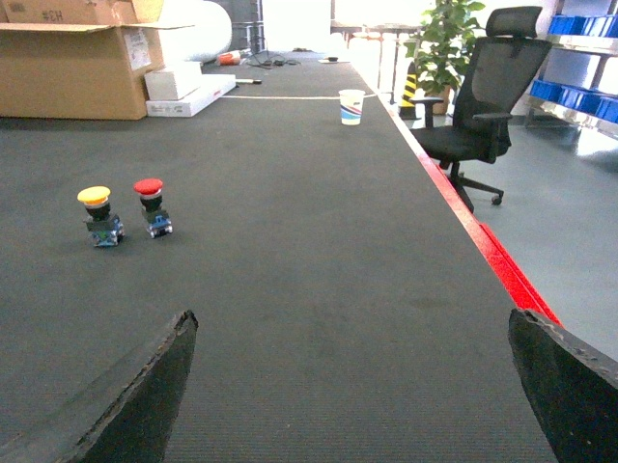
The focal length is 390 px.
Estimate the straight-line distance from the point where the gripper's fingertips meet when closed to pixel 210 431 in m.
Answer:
0.265

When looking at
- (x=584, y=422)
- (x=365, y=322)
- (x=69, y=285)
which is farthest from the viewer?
(x=69, y=285)

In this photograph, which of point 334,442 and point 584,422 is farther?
point 334,442

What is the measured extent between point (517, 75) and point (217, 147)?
1935 mm

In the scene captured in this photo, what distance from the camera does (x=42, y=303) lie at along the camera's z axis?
0.440 m

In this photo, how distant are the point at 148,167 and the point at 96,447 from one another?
0.849 metres

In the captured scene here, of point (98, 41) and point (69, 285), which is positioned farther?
point (98, 41)

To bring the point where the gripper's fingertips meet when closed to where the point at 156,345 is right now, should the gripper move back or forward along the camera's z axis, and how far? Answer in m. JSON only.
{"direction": "back", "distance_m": 0.018}

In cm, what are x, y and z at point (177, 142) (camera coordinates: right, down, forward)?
(-34.6, -24.7, 97.4)

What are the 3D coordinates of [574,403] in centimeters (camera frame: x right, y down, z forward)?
(5.3, 3.4, 7.9)

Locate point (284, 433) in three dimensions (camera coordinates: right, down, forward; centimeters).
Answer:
(-2.5, 15.5, 31.0)

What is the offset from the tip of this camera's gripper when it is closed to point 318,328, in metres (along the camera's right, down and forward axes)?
(-0.006, 0.070, 0.308)

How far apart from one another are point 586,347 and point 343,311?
0.353m

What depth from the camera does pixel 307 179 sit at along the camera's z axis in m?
0.775

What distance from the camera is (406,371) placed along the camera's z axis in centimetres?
36.2

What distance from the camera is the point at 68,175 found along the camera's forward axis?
78.2cm

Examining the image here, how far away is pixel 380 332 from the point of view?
0.406 metres

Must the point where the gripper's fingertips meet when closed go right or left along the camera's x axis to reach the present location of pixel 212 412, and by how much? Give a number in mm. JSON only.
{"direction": "left", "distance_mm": 95}

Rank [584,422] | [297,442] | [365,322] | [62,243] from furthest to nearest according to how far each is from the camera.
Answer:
[62,243]
[365,322]
[297,442]
[584,422]

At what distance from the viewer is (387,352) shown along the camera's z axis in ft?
1.252

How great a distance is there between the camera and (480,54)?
7.677 feet

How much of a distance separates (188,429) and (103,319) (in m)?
0.177

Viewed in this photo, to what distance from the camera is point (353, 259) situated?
52.4 cm

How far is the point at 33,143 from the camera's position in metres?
0.957

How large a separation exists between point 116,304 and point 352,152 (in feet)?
2.074

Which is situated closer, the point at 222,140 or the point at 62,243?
the point at 62,243

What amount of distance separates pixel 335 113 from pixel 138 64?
0.598 metres
